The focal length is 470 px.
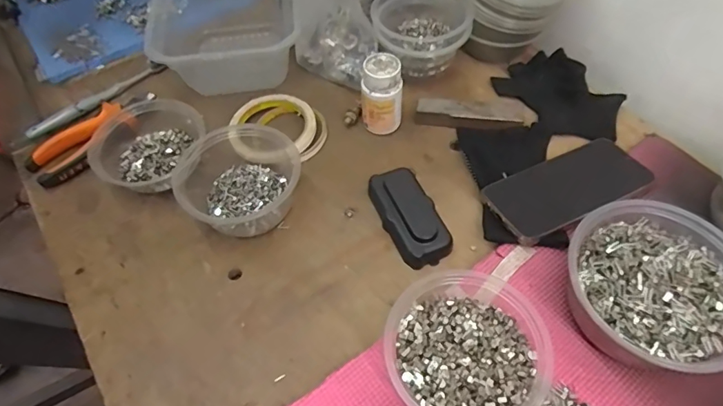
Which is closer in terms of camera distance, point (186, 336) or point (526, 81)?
point (186, 336)

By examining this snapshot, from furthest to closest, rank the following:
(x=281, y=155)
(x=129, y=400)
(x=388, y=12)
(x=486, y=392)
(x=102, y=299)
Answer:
(x=388, y=12) > (x=281, y=155) > (x=102, y=299) > (x=129, y=400) > (x=486, y=392)

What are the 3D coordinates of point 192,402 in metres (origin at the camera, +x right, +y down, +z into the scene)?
(-0.137, 0.162, 0.384)

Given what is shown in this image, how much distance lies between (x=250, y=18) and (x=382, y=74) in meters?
0.262

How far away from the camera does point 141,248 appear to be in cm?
46.3

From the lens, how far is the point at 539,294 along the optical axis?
0.411 meters

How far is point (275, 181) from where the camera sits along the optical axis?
1.602 feet

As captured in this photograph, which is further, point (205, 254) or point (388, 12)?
point (388, 12)

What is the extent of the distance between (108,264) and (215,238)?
0.101 m

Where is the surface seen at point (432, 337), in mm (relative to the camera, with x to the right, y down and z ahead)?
(53, 99, 346)

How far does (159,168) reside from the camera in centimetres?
49.7

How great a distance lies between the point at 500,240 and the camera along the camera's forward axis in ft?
1.442

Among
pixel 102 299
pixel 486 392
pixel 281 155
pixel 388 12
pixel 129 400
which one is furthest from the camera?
pixel 388 12

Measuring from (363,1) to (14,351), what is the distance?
67.4 centimetres

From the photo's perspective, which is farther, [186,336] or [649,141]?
[649,141]

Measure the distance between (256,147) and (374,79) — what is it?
14.8cm

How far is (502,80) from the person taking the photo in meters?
0.573

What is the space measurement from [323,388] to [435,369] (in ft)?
0.325

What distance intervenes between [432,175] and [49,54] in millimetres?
518

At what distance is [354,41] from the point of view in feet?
1.954

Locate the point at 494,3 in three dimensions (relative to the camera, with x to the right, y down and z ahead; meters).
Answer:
(0.151, -0.227, 0.532)

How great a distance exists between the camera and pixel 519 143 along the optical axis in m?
0.520

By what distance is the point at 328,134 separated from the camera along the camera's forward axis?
535mm
